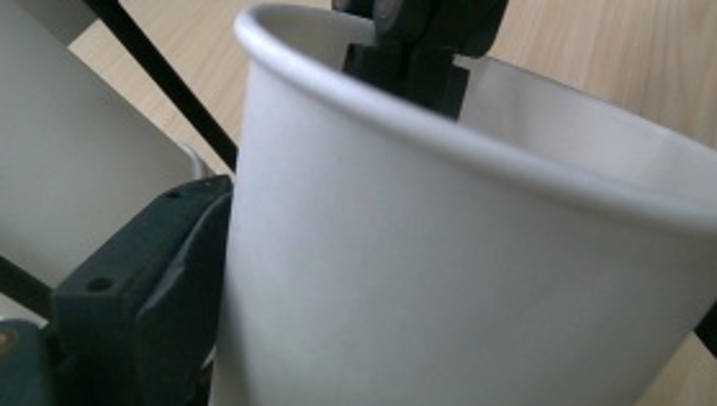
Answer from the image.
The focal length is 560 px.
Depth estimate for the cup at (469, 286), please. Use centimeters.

approximately 4.9 cm

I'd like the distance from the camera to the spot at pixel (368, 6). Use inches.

approximately 4.5 in

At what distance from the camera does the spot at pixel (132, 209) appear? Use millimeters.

approximately 160 mm

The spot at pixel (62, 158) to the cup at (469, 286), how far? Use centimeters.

approximately 12.8 cm

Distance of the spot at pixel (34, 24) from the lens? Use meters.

approximately 0.148 m

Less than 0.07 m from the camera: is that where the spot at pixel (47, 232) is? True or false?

false

